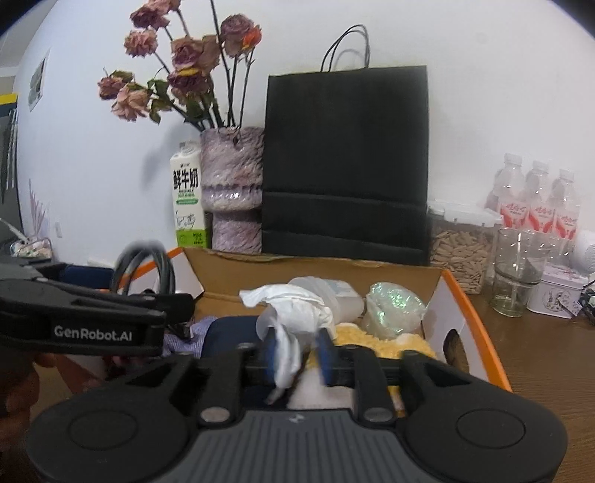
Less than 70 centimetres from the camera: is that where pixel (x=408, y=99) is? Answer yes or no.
Yes
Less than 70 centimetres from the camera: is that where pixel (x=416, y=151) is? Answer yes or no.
Yes
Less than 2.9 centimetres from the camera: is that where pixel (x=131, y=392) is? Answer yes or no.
No
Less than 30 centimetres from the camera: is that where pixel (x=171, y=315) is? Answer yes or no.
Yes
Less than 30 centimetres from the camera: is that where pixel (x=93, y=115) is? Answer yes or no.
No
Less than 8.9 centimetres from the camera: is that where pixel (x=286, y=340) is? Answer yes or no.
No
